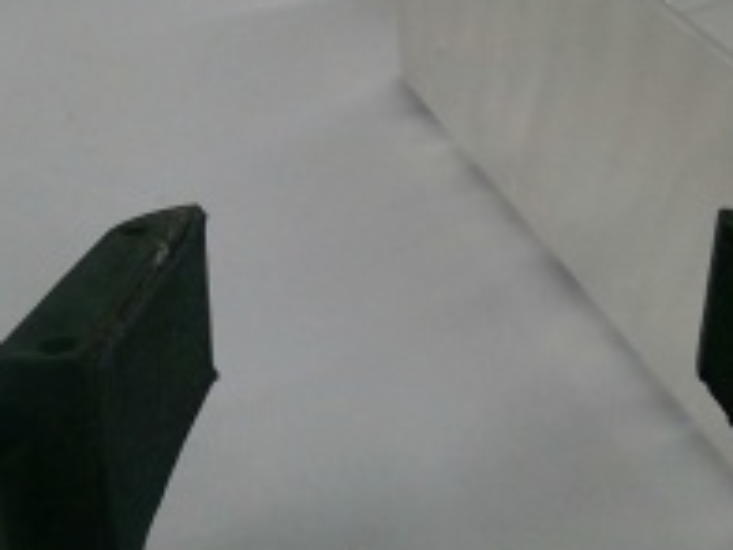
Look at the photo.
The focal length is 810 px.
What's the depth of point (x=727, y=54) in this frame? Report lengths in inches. 5.7 inches
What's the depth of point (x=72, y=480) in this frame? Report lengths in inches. 2.8 inches
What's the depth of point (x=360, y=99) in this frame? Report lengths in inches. 10.9 inches
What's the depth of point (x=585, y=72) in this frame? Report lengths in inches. 7.2 inches
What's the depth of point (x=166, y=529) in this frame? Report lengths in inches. 7.0 inches
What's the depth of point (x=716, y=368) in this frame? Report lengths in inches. 4.1 inches
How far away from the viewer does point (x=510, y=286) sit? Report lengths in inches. 8.9 inches
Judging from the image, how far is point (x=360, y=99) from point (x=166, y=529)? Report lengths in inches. 6.2 inches
